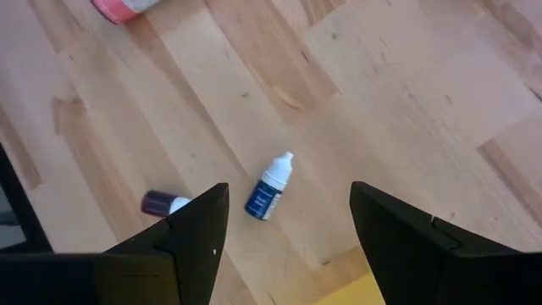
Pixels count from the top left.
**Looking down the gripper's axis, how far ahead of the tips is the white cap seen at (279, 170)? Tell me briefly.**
Approximately 7cm.

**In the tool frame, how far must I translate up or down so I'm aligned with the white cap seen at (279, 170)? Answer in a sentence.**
Move the gripper 2cm down.

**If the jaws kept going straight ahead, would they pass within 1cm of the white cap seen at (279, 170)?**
No.

